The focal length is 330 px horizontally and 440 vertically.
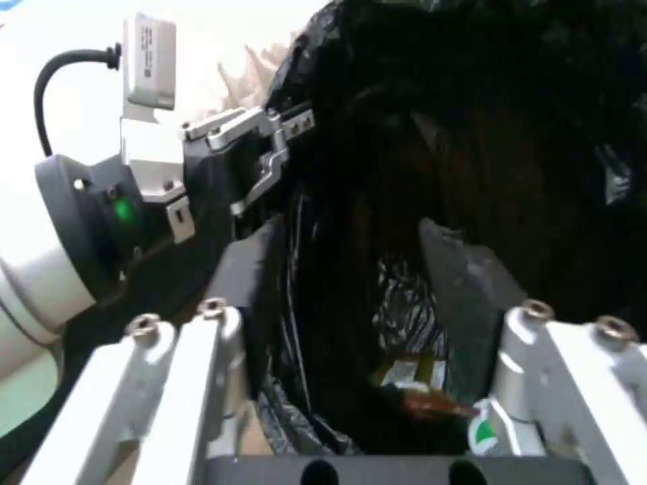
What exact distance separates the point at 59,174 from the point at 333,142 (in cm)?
21.2

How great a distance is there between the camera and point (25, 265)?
165 millimetres

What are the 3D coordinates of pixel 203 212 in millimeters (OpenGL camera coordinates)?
(-77, 15, -212)

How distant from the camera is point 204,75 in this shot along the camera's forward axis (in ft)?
1.594

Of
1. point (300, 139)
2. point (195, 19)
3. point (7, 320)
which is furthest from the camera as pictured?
point (195, 19)

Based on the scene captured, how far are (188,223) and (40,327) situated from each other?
86 mm

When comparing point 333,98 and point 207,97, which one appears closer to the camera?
point 333,98

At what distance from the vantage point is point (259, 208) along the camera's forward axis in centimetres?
23.6

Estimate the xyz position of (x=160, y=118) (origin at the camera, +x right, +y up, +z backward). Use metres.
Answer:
(-0.102, 0.058, -0.203)

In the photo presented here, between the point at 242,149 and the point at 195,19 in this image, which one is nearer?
the point at 242,149

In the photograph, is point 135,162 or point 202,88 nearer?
point 135,162

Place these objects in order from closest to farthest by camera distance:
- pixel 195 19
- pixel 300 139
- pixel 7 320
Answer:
pixel 7 320, pixel 300 139, pixel 195 19

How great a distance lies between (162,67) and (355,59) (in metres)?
0.153

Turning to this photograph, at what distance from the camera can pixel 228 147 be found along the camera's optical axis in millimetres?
197

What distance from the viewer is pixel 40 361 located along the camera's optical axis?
185 mm

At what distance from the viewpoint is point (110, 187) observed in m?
0.181

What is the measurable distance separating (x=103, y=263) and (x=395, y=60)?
25.5 centimetres

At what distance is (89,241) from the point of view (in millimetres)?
176

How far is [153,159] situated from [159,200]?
0.70 inches

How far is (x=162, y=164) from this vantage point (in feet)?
0.617

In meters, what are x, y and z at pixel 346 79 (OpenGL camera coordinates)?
(0.019, 0.107, -0.285)

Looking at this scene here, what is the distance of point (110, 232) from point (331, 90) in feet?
0.604

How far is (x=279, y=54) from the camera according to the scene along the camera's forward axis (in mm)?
574
